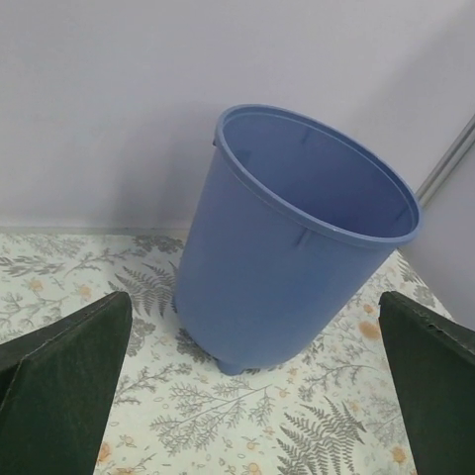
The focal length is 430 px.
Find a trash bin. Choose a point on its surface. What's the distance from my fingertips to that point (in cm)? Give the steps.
Where the fingertips would meet: at (257, 295), depth: about 14.9 cm
Trash bin: at (312, 232), depth: about 37.4 cm
Ahead = object depth - fingertip depth = 37.4 - 14.9 = 22.5 cm
Right of the fingertips: about 4.5 cm
Down from the fingertips: about -2.7 cm
Distance = sqrt(ahead^2 + right^2 + down^2) = sqrt(22.5^2 + 4.5^2 + (-2.7)^2) = 23.1 cm
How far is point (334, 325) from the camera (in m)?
0.70
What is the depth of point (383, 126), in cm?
77.3
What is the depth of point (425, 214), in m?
0.99
